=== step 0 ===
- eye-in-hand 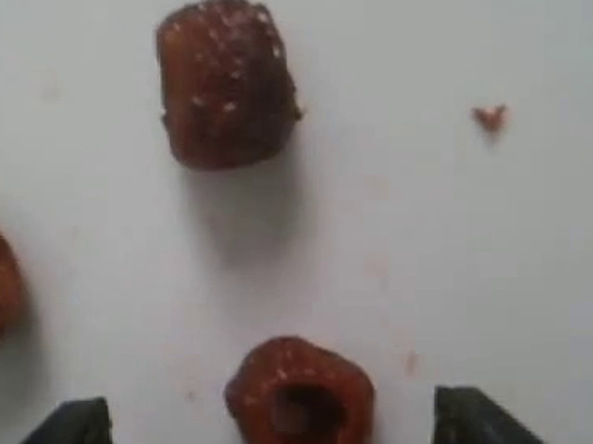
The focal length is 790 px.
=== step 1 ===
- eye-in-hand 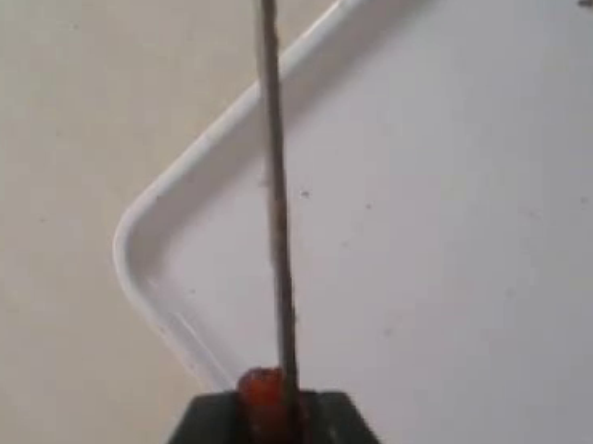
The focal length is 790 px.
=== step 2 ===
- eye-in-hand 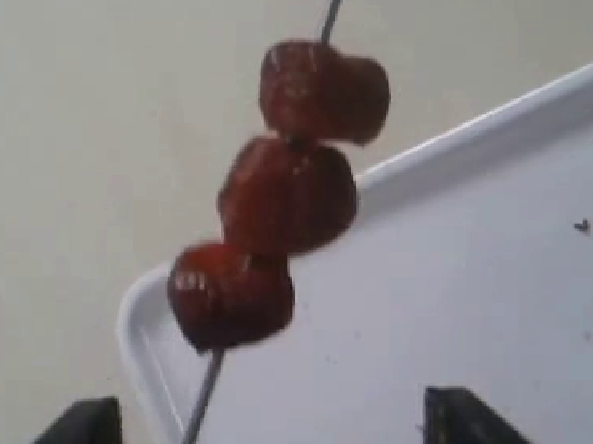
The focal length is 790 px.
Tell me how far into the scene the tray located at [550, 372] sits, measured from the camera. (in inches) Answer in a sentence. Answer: The depth of the tray located at [550, 372] is 11.7 in.
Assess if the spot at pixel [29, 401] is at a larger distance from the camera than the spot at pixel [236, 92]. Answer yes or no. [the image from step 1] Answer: Yes.
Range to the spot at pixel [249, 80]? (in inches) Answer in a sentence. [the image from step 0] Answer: The z-distance from the camera to the spot at pixel [249, 80] is 4.3 in.
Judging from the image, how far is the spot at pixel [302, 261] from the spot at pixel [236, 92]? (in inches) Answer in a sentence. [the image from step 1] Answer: The distance of the spot at pixel [302, 261] from the spot at pixel [236, 92] is about 2.7 in.
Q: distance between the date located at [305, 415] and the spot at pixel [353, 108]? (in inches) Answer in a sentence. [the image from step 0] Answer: Measured in 3D, the distance from the date located at [305, 415] to the spot at pixel [353, 108] is 2.0 in.
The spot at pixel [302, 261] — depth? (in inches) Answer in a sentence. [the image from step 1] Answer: The camera is separated from the spot at pixel [302, 261] by 11.8 in.
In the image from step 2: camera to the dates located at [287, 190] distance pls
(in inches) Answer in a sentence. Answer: The camera sees the dates located at [287, 190] at a depth of 6.3 in.
